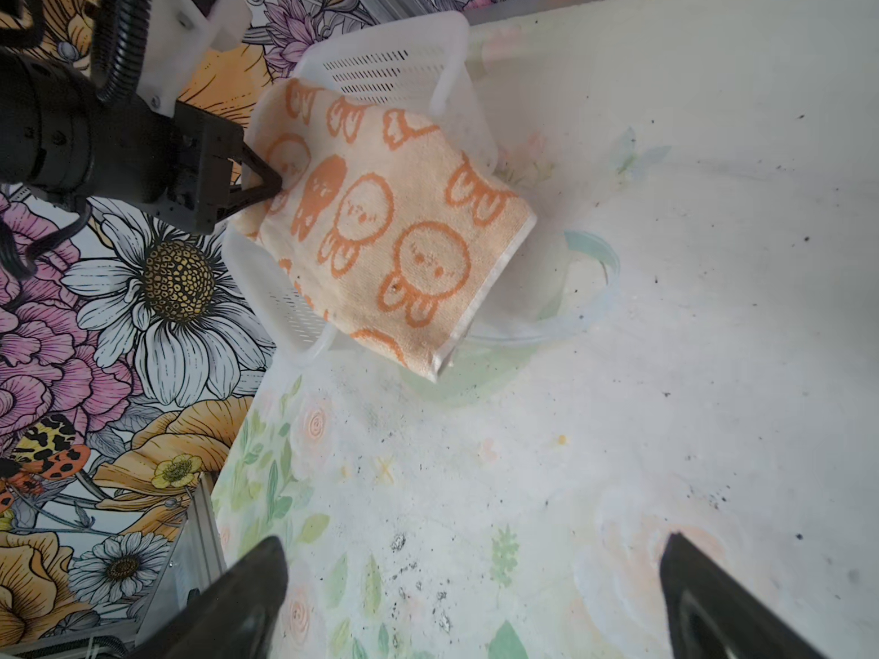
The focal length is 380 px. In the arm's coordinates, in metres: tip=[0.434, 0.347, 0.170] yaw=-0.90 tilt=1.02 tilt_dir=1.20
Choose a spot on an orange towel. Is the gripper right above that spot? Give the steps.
Orange towel: pixel (404, 229)
Going straight down, the gripper lands at: (648, 522)
Offset right in the picture ~ -0.108 m
Offset up in the picture ~ 0.174 m
Picture right, in the arm's axes = (cos(yaw), sin(yaw)) = (cos(-0.90), sin(-0.90)) = (0.622, -0.783)
Picture up, in the arm's axes = (-sin(yaw), cos(yaw)) = (0.783, 0.622)
Move = offset right * picture right + offset up * picture up = -0.108 * (0.622, -0.783) + 0.174 * (0.783, 0.622) = (0.069, 0.193) m
New position = tip + move = (0.434, 0.347) + (0.069, 0.193) = (0.503, 0.540) m
Distance to move = sqrt(0.069**2 + 0.193**2) = 0.205 m
Lined up (within 0.02 m)? 0.205 >= 0.02, so no
